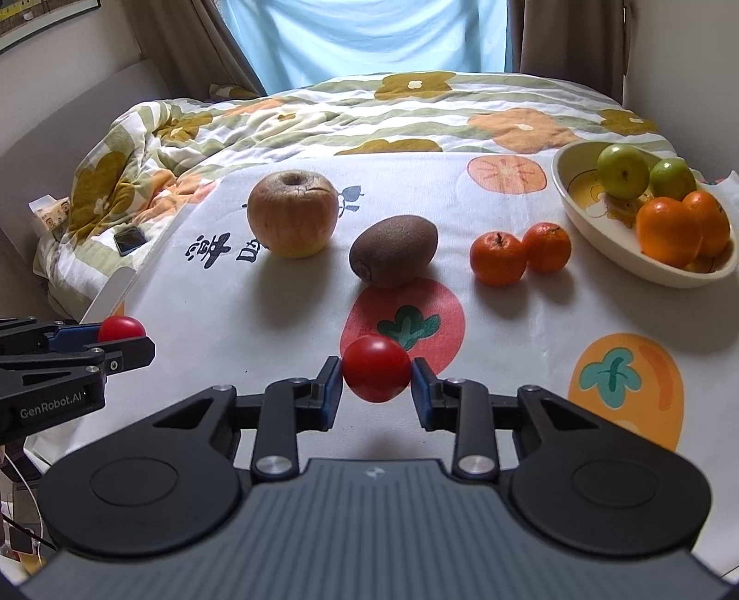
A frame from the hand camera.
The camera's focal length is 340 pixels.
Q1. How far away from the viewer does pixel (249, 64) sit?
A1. 137.4 centimeters

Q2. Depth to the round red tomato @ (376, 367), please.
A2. 12.8 centimeters

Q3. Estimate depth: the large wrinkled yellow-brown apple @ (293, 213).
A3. 23.6 centimeters

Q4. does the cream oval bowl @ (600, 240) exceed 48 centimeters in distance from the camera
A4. no

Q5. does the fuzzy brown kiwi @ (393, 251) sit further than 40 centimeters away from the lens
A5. no

